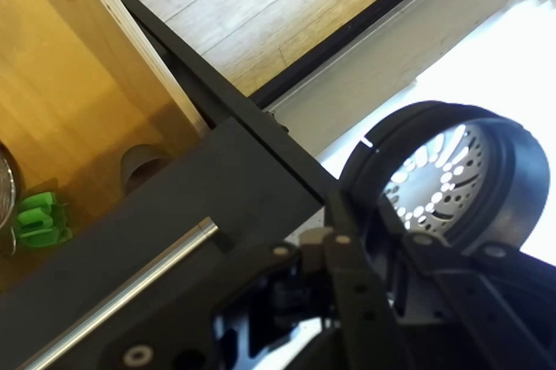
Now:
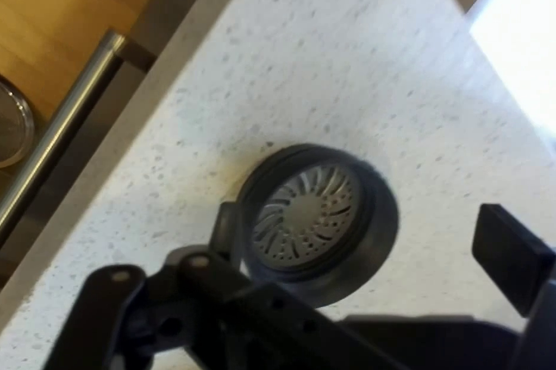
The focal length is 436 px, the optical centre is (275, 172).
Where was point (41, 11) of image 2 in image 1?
[65, 99]
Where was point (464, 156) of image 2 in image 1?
hidden
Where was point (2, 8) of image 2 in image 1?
[32, 91]
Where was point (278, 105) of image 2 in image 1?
hidden
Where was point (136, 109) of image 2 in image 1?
hidden
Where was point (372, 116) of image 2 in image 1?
hidden
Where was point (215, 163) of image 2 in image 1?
hidden
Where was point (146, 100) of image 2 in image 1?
hidden
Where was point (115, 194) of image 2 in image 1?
hidden
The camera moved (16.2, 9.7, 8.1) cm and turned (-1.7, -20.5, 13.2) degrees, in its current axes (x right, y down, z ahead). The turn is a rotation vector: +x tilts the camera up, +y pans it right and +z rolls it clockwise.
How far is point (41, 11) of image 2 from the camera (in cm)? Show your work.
Same point in image 1: (65, 99)
Lens distortion: small
Corrected for the turn = (65, 99) rotated by (1.7, 20.5, -13.2) degrees = (223, 122)
Shift in x = 223 - 41 = 182 px
Pixels from centre = 223 - 275 = -52 px
Depth = (focal length · move right - pixels from centre · move ahead) / shift = (436 · 16.2 - (-52) · 8.1) / 182 = (7063.2 - (-421.2)) / 182 = 7484.4 / 182 = 41.1 cm
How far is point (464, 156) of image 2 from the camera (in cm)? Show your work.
Same point in image 1: hidden, so can't triangulate
Estimated depth ≈ 29.1 cm
